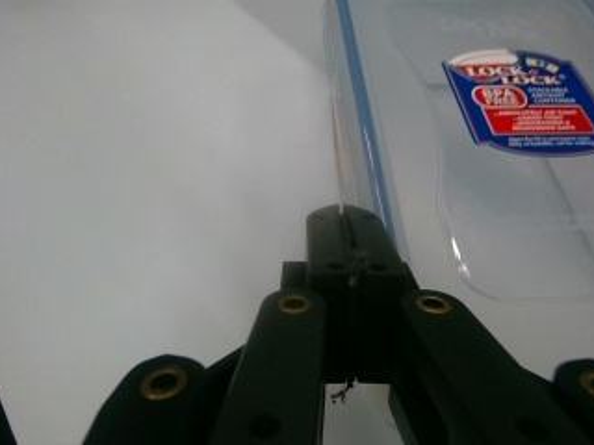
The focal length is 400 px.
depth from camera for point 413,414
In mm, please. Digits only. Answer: 69
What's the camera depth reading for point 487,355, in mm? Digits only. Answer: 60
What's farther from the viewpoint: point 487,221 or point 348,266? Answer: point 487,221
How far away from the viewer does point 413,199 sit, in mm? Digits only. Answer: 196
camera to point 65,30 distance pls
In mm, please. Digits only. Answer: 271
